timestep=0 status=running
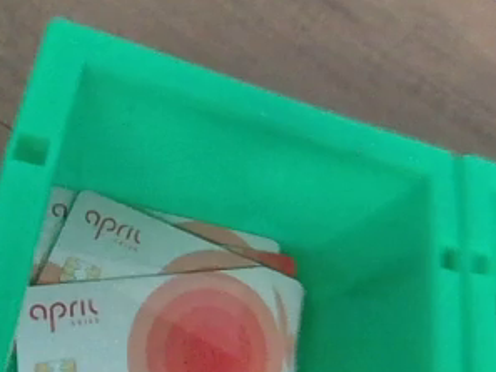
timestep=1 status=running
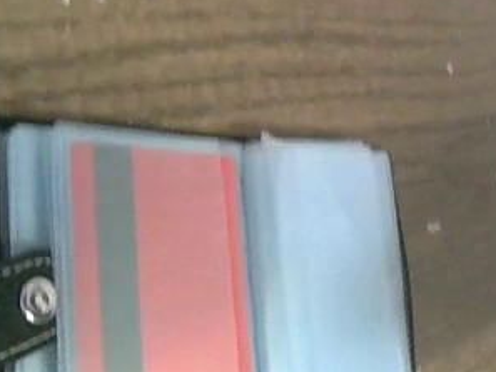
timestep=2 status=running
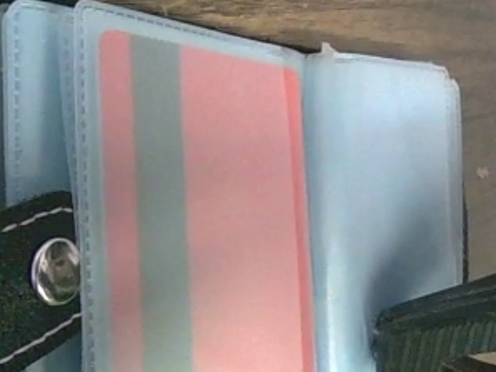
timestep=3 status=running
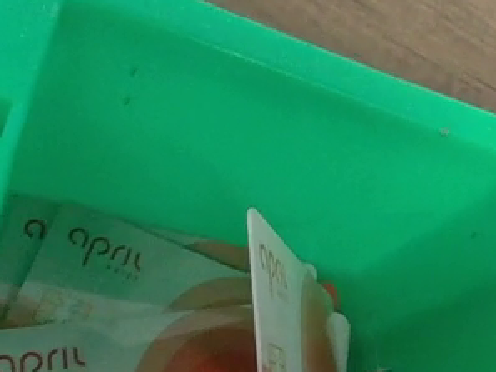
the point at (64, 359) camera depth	0.15 m
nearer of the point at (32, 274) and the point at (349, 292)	the point at (32, 274)
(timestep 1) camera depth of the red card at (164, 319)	0.17 m
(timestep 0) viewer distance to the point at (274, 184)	0.20 m
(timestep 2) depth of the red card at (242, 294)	0.13 m
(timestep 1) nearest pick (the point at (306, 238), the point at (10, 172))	the point at (10, 172)
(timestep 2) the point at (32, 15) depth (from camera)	0.10 m
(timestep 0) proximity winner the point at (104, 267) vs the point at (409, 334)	the point at (409, 334)
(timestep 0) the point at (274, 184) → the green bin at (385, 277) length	0.04 m
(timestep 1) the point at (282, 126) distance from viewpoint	0.23 m
